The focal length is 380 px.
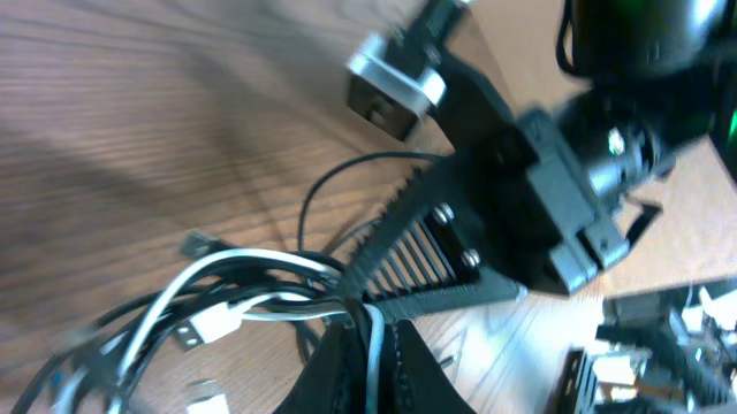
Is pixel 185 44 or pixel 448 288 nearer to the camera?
pixel 448 288

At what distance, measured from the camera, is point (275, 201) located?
329 mm

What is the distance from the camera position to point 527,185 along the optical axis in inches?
5.13

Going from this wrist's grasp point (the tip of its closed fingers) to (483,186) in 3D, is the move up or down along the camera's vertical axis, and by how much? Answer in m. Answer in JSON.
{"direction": "up", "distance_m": 0.042}

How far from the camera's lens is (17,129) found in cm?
21.8

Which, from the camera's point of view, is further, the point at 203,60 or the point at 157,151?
the point at 203,60

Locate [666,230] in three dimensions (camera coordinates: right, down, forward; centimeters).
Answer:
(66.5, 5.2, 83.4)

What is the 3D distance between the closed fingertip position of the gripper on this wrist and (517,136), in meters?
0.086

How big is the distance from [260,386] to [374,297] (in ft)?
0.529

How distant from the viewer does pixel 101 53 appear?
0.875 ft

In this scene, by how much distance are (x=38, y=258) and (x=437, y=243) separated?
0.712 feet

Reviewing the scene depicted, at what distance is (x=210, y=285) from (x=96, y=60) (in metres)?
0.220

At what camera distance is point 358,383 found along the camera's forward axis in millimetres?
76

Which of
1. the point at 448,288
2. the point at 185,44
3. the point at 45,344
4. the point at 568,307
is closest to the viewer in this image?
the point at 448,288

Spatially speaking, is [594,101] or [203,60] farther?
[203,60]

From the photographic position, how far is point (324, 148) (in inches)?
15.53

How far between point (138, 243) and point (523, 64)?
0.908 metres

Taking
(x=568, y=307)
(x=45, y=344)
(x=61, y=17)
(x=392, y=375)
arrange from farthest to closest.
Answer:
(x=568, y=307) > (x=61, y=17) > (x=45, y=344) > (x=392, y=375)

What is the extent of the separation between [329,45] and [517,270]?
411 mm

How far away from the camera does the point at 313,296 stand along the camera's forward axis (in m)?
0.157

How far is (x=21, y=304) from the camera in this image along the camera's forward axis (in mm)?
193

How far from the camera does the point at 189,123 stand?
0.973ft

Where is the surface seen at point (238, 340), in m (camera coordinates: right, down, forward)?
(-0.094, 0.095, 0.264)

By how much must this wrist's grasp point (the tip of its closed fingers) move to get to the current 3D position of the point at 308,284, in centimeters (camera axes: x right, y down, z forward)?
(-2.6, -0.1, 6.4)

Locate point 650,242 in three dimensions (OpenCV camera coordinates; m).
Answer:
(0.646, 0.080, 0.857)

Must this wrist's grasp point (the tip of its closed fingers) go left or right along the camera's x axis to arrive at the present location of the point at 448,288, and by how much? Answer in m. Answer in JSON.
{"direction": "right", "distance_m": 0.032}

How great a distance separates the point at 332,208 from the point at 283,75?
0.151 meters
